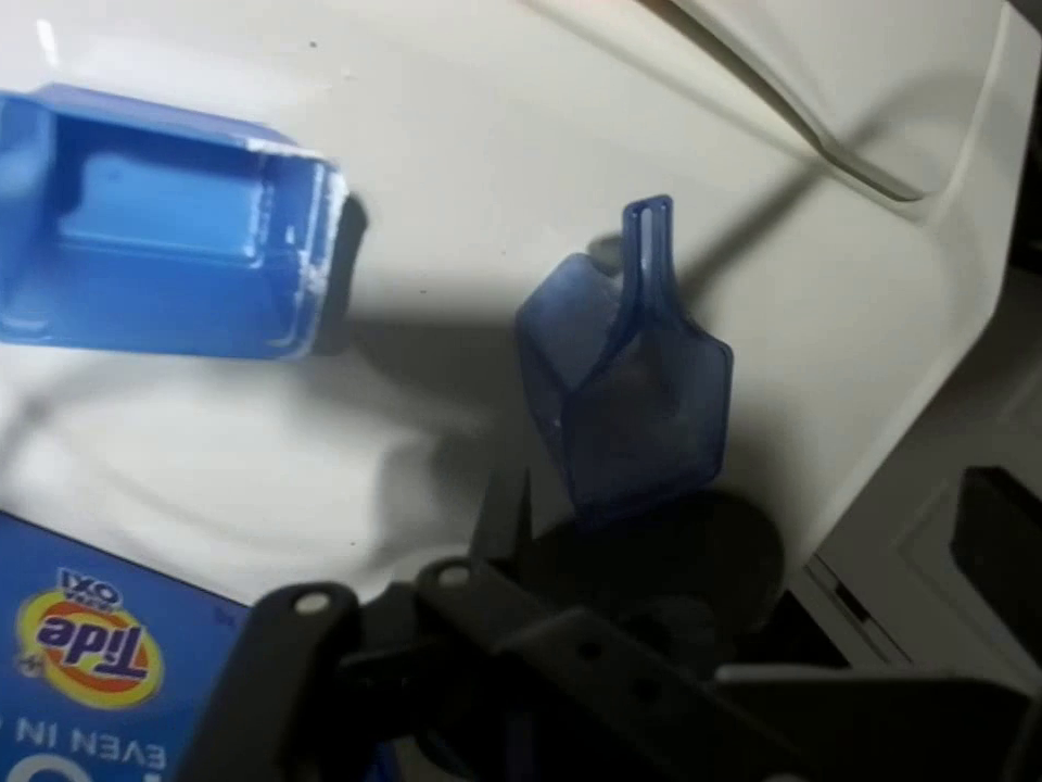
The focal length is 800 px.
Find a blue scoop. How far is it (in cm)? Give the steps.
Location: (159, 238)
Edges: (116, 350), (133, 99)
Size in pixels = sqrt((133 - 116)**2 + (350 - 99)**2) = 252 px
True size ~ 6.7 cm
Distance from the camera = focal length * true size / size in pixels = 800 * 6.7 / 252 = 21.3 cm
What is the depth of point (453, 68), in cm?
25.7
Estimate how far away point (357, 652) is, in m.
0.106
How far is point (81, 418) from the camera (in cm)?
26.2
